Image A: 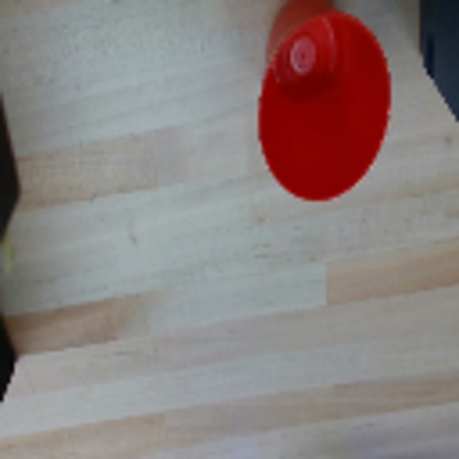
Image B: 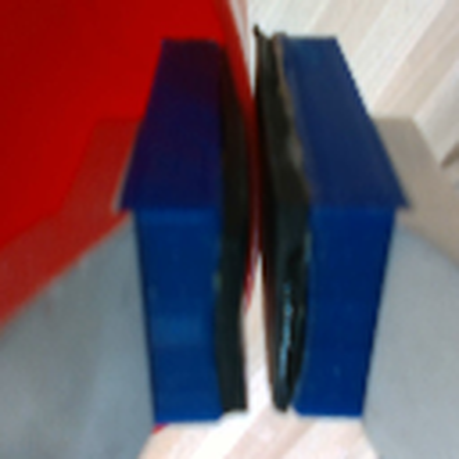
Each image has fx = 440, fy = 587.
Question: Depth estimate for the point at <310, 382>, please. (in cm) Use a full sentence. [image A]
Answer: The camera's distance to the point at <310, 382> comes out to 43.2 cm.

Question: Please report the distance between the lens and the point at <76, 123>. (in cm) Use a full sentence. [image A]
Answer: The point at <76, 123> appears at a camera distance of 34.0 cm.

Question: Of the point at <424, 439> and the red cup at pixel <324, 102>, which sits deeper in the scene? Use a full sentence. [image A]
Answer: As for the point at <424, 439> and the red cup at pixel <324, 102>, the farther away is the point at <424, 439>.

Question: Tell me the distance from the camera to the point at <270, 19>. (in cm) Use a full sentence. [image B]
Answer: Looking through the camera, the point at <270, 19> is about 28.9 cm away.

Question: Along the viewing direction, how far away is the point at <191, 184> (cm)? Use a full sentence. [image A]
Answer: From the lens, the point at <191, 184> is about 35.9 cm away.

